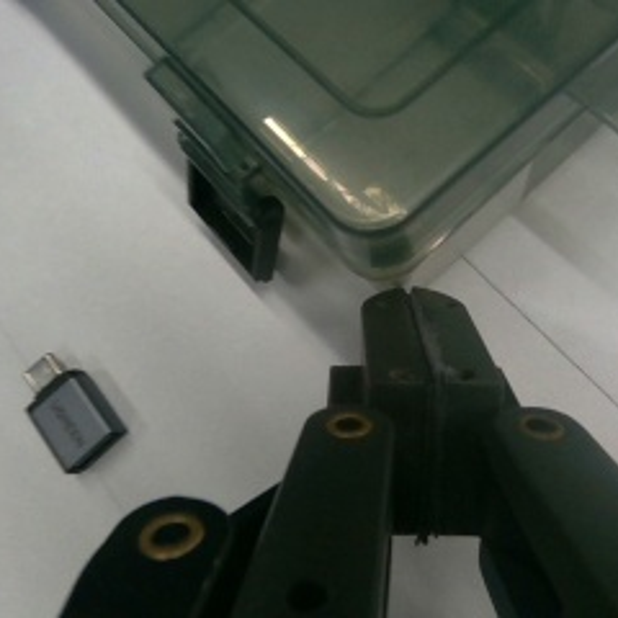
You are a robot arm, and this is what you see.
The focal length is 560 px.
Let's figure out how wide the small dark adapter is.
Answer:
15 mm.
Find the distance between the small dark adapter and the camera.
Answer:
122 mm.
